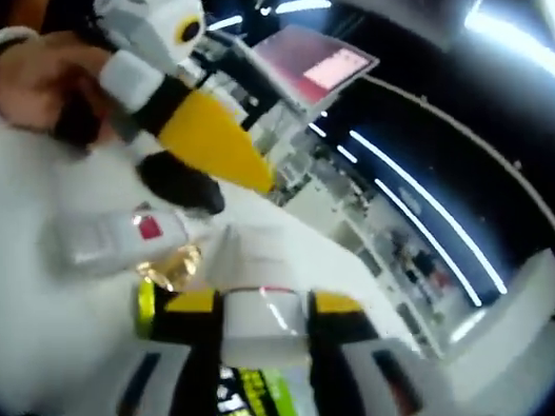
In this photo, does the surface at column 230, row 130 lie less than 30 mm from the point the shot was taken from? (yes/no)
no

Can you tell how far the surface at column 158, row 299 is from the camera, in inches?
4.4 in

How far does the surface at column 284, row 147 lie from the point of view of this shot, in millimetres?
3645 mm

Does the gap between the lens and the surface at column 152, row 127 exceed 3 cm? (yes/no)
yes

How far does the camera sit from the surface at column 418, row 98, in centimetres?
235.2 cm

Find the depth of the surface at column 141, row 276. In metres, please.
0.115 m

